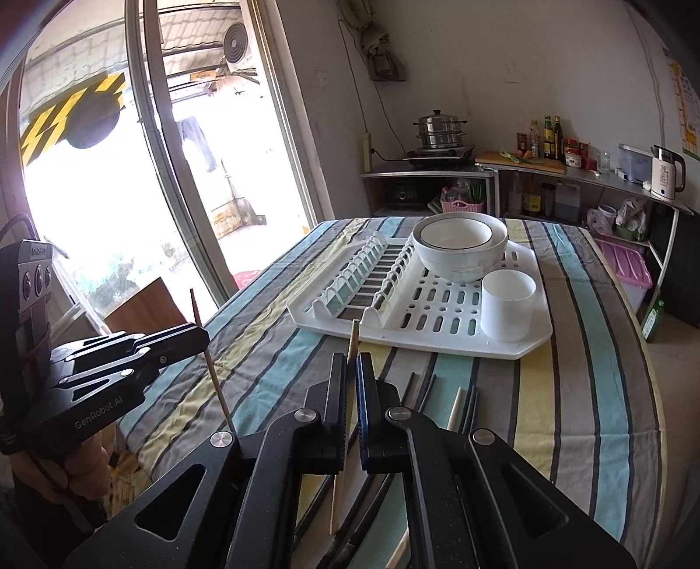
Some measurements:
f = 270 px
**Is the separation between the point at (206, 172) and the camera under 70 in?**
no

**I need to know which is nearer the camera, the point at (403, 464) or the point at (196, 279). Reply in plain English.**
Weighing the point at (403, 464) against the point at (196, 279) for camera distance, the nearer is the point at (403, 464).

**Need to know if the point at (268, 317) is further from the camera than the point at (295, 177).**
no

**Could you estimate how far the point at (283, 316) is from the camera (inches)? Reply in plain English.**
By my estimate, the point at (283, 316) is 17 in from the camera.

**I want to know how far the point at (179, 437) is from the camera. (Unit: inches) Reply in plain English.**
Along the camera's viewing axis, the point at (179, 437) is 10 in out.

